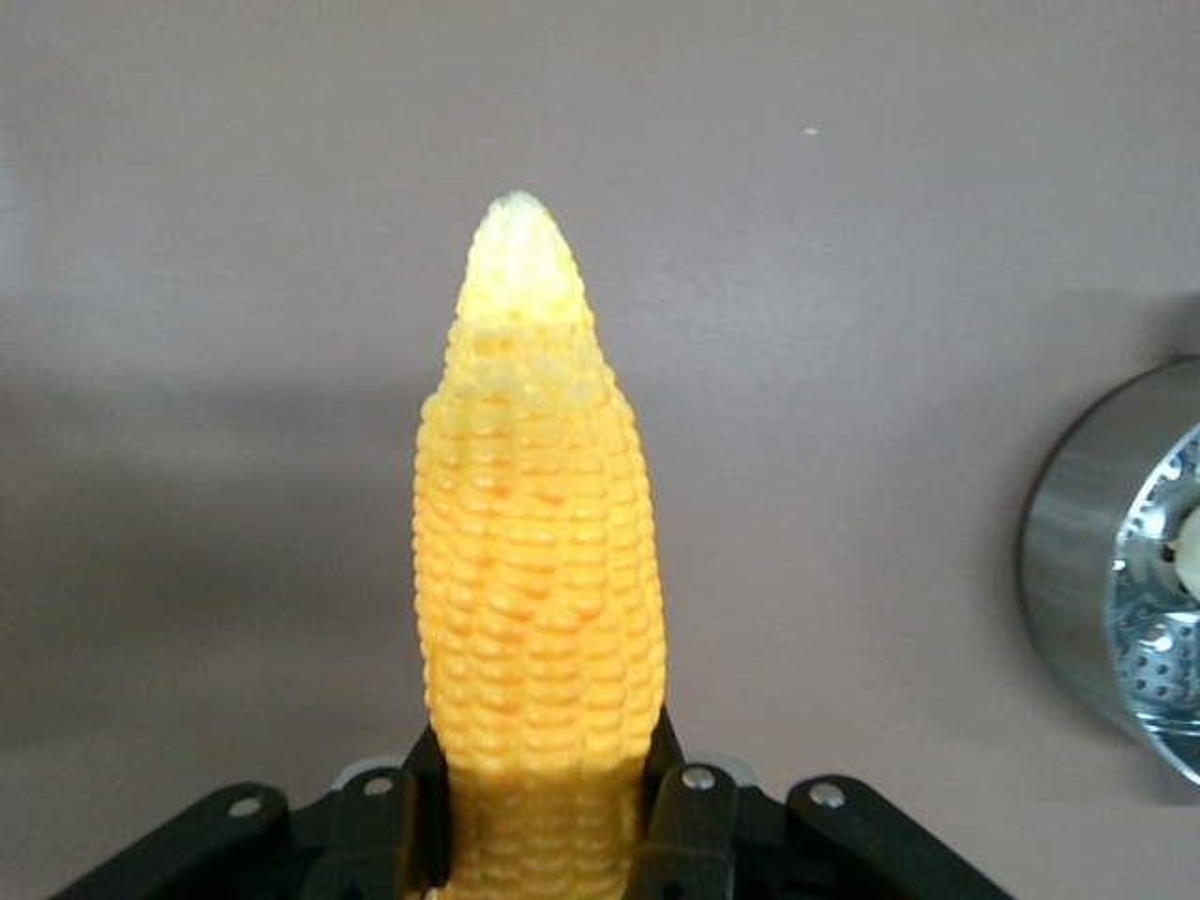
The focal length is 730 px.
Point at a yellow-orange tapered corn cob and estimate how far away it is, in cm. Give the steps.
Position in the image: (539, 599)
Endpoints: (414, 558), (654, 539)
Apparent size = √((654 - 414)² + (558 - 539)²) = 241 px
True size ≈ 4.2 cm
Depth = focal length · true size / apparent size = 730 · 4.2 / 241 = 12.7 cm
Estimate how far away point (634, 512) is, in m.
0.12
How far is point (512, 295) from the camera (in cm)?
12.1
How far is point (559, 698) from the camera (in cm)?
12.0
